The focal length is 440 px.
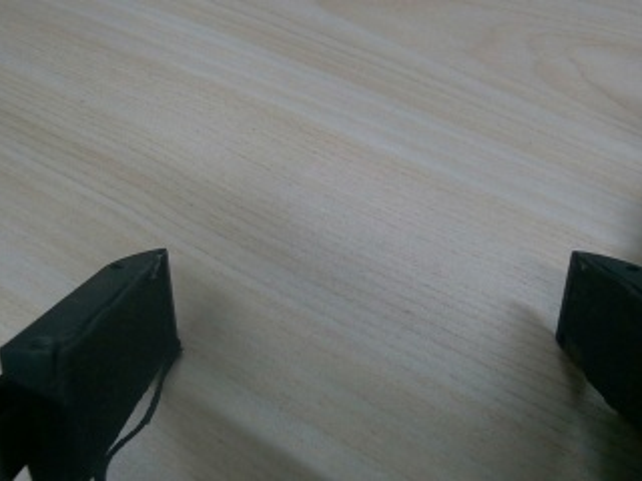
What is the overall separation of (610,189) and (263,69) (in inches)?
4.30

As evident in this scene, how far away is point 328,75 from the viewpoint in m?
0.140

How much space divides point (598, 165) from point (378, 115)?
0.212 ft

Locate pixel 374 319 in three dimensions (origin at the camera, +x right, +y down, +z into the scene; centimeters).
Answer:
(1.3, 1.9, 10.3)

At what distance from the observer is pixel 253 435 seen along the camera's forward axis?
0.092 m

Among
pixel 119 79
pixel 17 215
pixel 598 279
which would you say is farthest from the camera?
pixel 119 79

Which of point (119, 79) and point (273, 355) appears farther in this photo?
point (119, 79)

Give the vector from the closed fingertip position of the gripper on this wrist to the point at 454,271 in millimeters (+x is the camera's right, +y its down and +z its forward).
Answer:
(22, 1, -5)

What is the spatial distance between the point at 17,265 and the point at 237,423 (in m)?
0.070

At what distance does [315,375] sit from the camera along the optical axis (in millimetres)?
97

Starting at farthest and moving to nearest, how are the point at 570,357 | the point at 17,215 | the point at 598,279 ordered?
1. the point at 17,215
2. the point at 570,357
3. the point at 598,279

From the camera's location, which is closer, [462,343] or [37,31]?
[462,343]

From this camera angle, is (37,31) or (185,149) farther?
(37,31)

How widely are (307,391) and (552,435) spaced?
0.172 feet

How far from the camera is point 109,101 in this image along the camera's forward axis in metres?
0.136

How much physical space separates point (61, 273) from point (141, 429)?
0.148 feet

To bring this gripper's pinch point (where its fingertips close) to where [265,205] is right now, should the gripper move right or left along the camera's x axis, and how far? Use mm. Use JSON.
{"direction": "left", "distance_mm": 25}

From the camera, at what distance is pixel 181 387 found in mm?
96

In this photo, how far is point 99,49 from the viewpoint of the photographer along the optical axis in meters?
0.147

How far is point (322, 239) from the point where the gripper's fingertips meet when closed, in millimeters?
12

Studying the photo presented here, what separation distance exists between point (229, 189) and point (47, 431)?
0.247 ft

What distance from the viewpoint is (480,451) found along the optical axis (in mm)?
89

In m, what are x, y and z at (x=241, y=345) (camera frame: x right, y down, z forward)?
(-0.018, 0.024, 0.100)

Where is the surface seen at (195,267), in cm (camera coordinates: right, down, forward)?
(-3.1, 0.7, 11.0)

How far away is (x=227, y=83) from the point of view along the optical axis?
139 mm

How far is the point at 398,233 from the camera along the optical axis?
11.3 centimetres

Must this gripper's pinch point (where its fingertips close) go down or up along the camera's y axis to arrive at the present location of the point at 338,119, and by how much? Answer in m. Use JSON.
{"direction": "up", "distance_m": 0.043}
